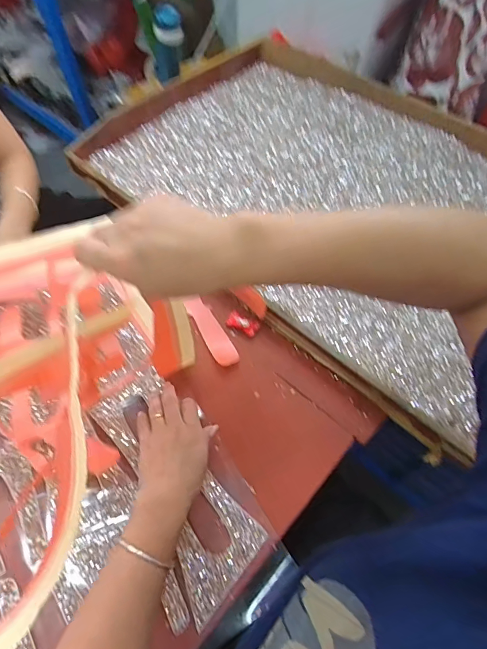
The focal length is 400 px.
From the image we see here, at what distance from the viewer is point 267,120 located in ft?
3.035

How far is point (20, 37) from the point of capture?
184.7 cm

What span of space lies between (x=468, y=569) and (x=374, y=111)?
37.30 inches

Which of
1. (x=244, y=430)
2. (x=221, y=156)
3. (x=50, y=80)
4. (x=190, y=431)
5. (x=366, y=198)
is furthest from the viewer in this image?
(x=50, y=80)

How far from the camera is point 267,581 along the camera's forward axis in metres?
0.455

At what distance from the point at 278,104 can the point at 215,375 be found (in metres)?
0.717

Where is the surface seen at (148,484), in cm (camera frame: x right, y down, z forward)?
(-9.5, 15.9, 39.4)

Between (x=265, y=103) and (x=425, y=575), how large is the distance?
3.251 ft

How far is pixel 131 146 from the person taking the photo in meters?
0.849

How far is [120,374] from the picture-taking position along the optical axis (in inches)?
22.95

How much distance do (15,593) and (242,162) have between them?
80.1 cm

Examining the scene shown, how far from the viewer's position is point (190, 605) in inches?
17.50

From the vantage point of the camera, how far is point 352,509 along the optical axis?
64.0 centimetres

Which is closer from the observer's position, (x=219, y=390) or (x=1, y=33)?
(x=219, y=390)

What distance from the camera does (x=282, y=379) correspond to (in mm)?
587

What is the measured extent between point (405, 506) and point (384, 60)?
1157mm

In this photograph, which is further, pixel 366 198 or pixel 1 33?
pixel 1 33

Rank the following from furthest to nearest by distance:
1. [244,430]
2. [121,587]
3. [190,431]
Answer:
[244,430], [190,431], [121,587]

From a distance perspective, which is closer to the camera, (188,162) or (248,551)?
(248,551)

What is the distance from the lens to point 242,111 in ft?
3.072

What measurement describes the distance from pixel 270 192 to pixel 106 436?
1.776 ft

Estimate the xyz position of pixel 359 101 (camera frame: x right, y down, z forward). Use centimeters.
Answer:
(27.1, -52.2, 92.4)

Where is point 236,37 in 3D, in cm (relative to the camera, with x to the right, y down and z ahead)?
(-2.1, -89.1, 122.8)
